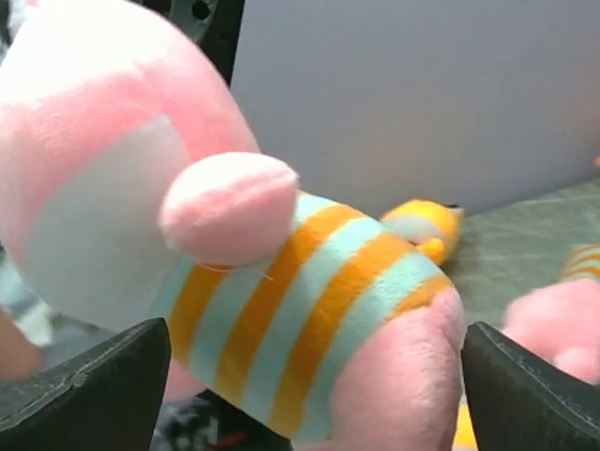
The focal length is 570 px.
i need the depth for the surface at (334,334)
Options: 27.5 cm | 13.7 cm
-> 13.7 cm
How far does the camera sit from the surface at (194,428)?
Options: 62.5 cm | 31.2 cm | 250.3 cm | 125.1 cm
-> 62.5 cm
Depth of the surface at (119,109) from the viewer?
Options: 40.0 cm | 13.9 cm | 8.2 cm | 23.6 cm
-> 13.9 cm
Using depth, how far is the surface at (119,109) from the surface at (334,334)?
Options: 7.4 cm | 14.8 cm | 10.5 cm | 20.9 cm
-> 7.4 cm
Of the surface at (55,79) and the surface at (268,105), which lies nearer to the camera?
Options: the surface at (55,79) | the surface at (268,105)
-> the surface at (55,79)
Let me check the distance from the surface at (55,340) to the surface at (577,164).
Options: 9.5 cm | 39.7 cm | 19.4 cm | 81.5 cm
-> 81.5 cm
